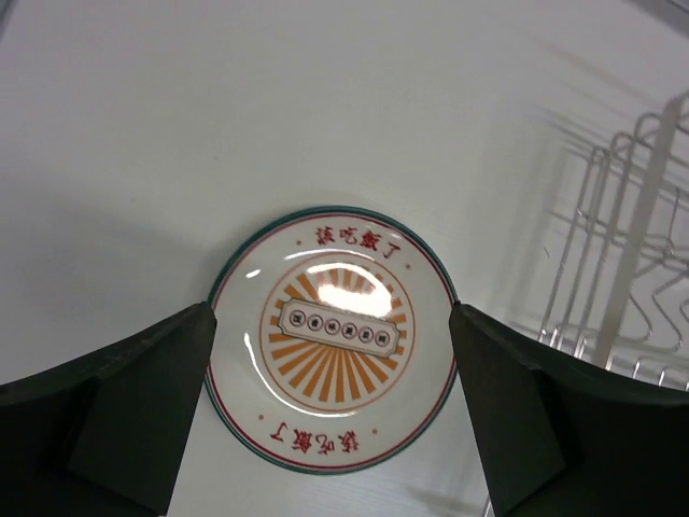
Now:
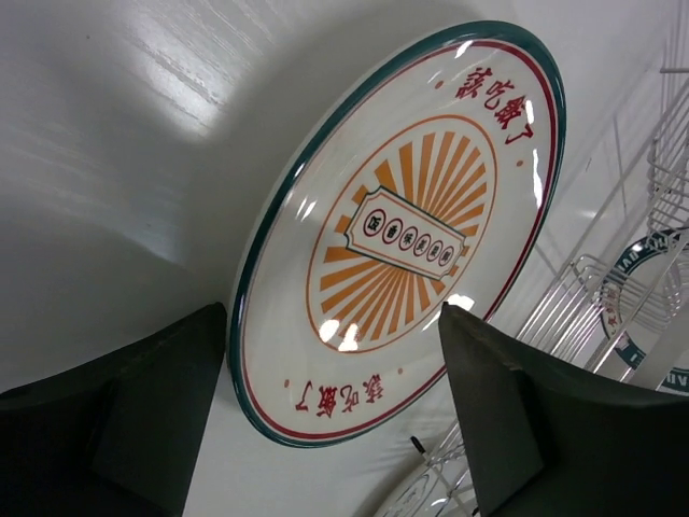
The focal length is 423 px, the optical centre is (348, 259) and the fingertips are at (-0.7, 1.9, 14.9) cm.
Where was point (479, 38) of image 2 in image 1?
[301, 218]
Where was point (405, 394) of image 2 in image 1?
[382, 449]
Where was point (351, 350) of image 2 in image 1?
[319, 407]
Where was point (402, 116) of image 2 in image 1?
[285, 262]
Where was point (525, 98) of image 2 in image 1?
[372, 232]
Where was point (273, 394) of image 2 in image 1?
[249, 421]
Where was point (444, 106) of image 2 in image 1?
[314, 250]
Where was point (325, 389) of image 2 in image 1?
[300, 432]
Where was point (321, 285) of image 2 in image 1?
[273, 356]
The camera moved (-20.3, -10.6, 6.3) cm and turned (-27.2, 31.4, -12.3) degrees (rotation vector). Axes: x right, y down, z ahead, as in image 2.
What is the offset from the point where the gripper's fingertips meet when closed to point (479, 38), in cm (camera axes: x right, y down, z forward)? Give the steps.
Match in image 1: (301, 218)
Lens distortion: small
With the camera's turn undone = (301, 218) rotated by (27.2, -31.4, 12.3) degrees = (17, -116)
Shift in x = 17 − 479 = -462 px
Pixels from centre = 17 − 348 = -331 px
Depth = (focal length × move right − pixels from centre × move ahead) / shift = (423 × (-20.3) − (-331) × 6.3) / (-462) = (-8586.9 − (-2085.3)) / (-462) = -6501.6 / (-462) = 14.1 cm
Right of the camera = (x − centre x) × depth / focal length = (479 − 348) × 14.1 / 423 = 4.4 cm
Down from the camera = (y − centre y) × depth / focal length = (38 − 259) × 14.1 / 423 = -7.4 cm
Offset = (right, down, depth) − fingertips = (4.4, -7.4, 14.1) − (-0.7, 1.9, 14.9) = (5.1, -9.3, -0.8) cm
If I closed now, would that point be between the fingertips? no
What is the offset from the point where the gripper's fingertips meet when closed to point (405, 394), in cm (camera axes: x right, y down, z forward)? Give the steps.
Match in image 1: (382, 449)
Lens distortion: small
With the camera's turn undone = (382, 449) rotated by (27.2, -31.4, 12.3) degrees = (117, 219)
Shift in x = 117 − 405 = -288 px
Pixels from centre = 117 − 348 = -231 px
Depth = (focal length × move right − pixels from centre × move ahead) / shift = (423 × (-20.3) − (-231) × 6.3) / (-288) = (-8586.9 − (-1455.3)) / (-288) = -7131.6 / (-288) = 24.8 cm
Right of the camera = (x − centre x) × depth / focal length = (405 − 348) × 24.8 / 423 = 3.3 cm
Down from the camera = (y − centre y) × depth / focal length = (394 − 259) × 24.8 / 423 = 7.9 cm
Offset = (right, down, depth) − fingertips = (3.3, 7.9, 24.8) − (-0.7, 1.9, 14.9) = (4.0, 6.0, 9.9) cm
If I closed now, would that point be between the fingertips? no
